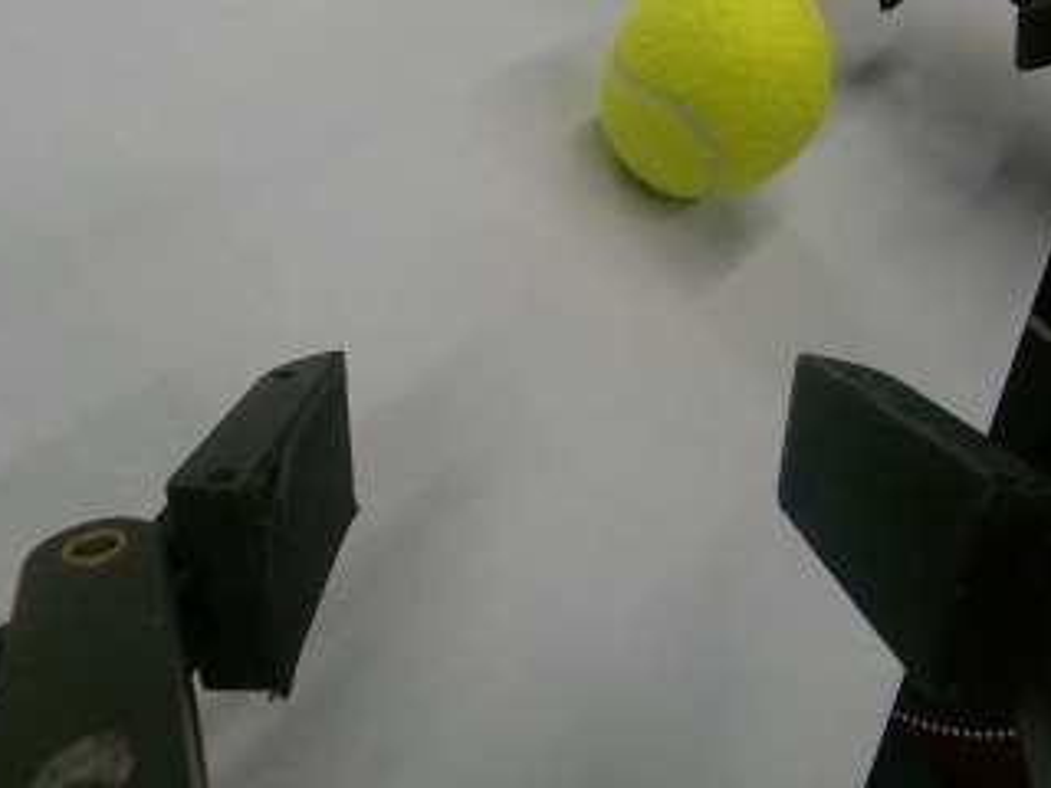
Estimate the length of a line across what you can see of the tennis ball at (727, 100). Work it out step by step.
Real span ≈ 6.2 cm
Endpoints: (602, 100), (829, 100)
Apparent span = 829 - 602 = 227 px
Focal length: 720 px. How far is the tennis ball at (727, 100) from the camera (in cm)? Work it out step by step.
Distance from the camera = focal length · real span / apparent span = 720 · 6.2 / 227 = 19.7 cm
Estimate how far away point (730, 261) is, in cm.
23.1
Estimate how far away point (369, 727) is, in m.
0.132
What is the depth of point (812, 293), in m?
0.238
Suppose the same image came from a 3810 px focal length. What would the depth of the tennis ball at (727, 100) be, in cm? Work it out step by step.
Distance from the camera = focal length · real span / apparent span = 3810 · 6.2 / 227 = 104.1 cm
